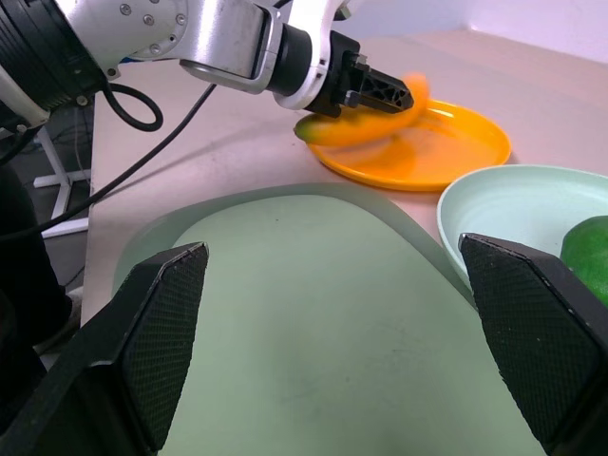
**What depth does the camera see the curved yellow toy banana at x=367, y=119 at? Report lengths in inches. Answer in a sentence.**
In camera coordinates, the curved yellow toy banana at x=367, y=119 has a depth of 12.9 inches.

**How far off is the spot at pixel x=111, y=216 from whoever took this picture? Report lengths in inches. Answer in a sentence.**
In this image, the depth of the spot at pixel x=111, y=216 is roughly 12.0 inches.

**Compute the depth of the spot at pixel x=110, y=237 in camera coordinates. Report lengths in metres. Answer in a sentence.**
In this image, the depth of the spot at pixel x=110, y=237 is roughly 0.283 metres.

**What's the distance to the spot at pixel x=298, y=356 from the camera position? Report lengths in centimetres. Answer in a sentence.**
Measured from the camera, the spot at pixel x=298, y=356 is 20.3 centimetres away.

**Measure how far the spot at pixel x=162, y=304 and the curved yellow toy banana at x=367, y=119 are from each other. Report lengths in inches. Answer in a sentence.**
The spot at pixel x=162, y=304 and the curved yellow toy banana at x=367, y=119 are 11.4 inches apart.

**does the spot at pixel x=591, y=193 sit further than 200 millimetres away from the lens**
Yes.

